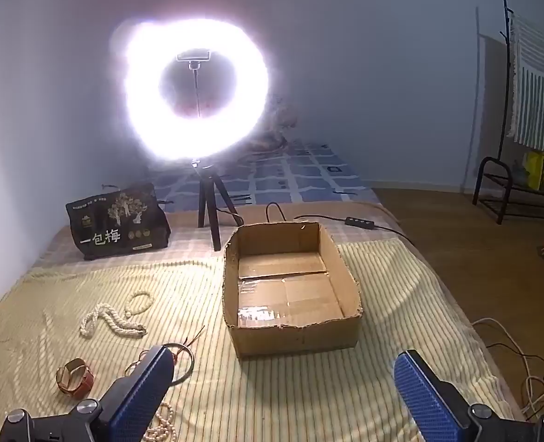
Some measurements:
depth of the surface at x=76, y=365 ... 31 cm
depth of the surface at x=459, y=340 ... 32 cm
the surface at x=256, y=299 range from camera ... 44 cm
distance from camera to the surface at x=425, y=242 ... 127 cm
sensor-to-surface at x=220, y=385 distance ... 30 cm
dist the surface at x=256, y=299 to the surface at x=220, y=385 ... 16 cm
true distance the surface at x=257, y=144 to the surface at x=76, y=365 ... 119 cm
